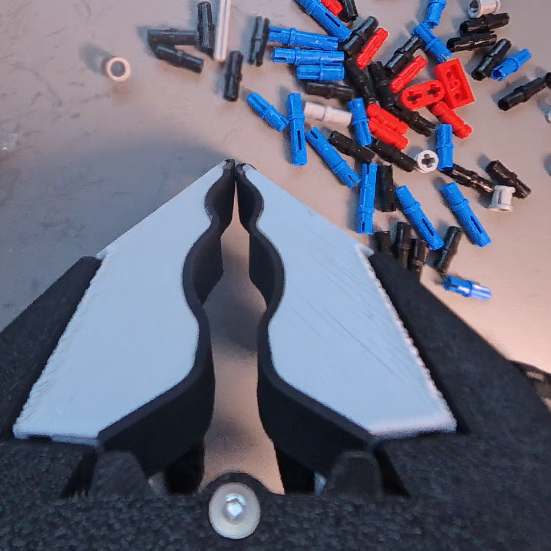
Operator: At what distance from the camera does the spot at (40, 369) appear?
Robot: 7.2 cm
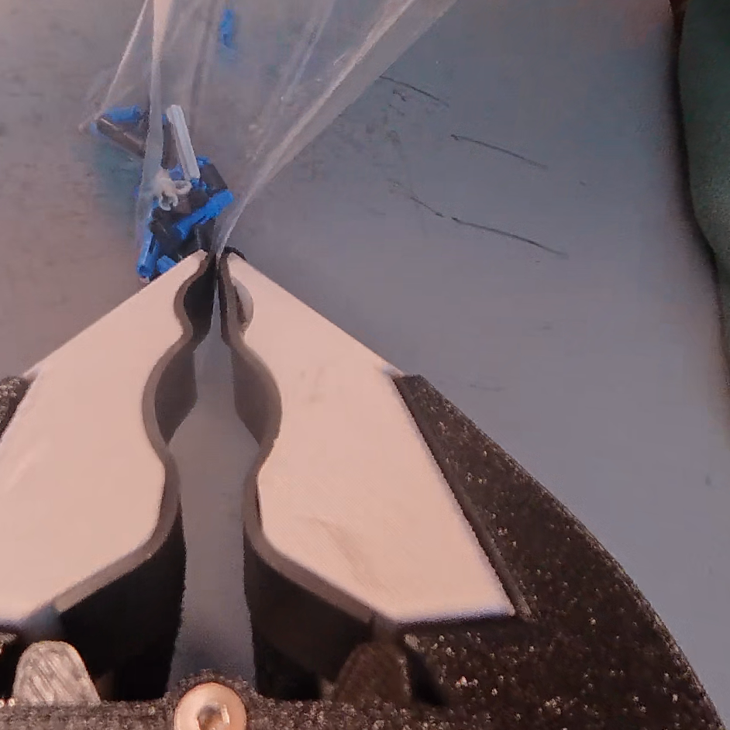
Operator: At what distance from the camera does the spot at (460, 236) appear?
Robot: 22.1 cm
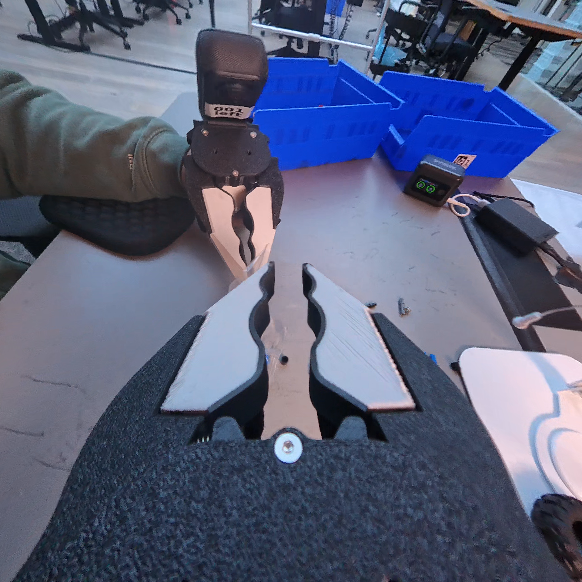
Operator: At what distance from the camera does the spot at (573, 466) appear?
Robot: 21.9 cm
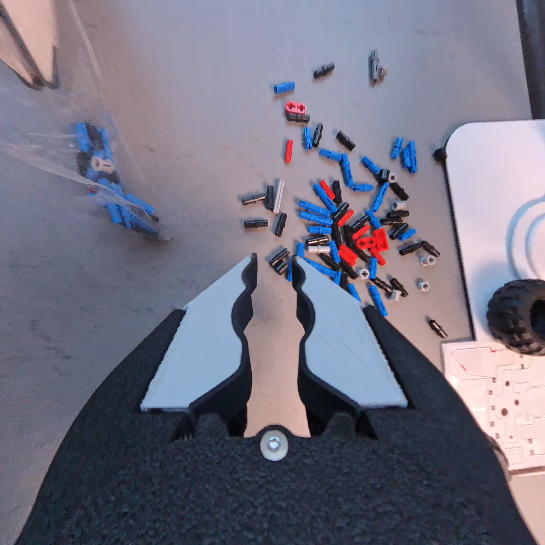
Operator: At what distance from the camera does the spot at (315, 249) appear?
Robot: 18.0 cm
